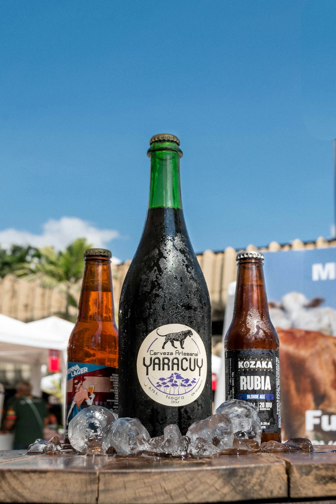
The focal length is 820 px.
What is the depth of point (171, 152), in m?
0.873
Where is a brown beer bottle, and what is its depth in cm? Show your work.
Pixel: (93, 340)
Edges: (66, 439), (100, 248)
Apparent span = sqrt((100 - 66)**2 + (439 - 248)**2) = 194 px
Actual span ~ 21.2 cm
Distance = focal length * actual span / apparent span = 820 * 21.2 / 194 = 89.6 cm
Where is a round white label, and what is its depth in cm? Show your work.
Pixel: (172, 365)
Edges: (171, 323), (173, 405)
Apparent span = sqrt((173 - 171)**2 + (405 - 323)**2) = 82 px
Actual span ~ 7.8 cm
Distance = focal length * actual span / apparent span = 820 * 7.8 / 82 = 78.0 cm
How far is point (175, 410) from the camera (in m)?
0.784
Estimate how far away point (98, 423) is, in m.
0.769
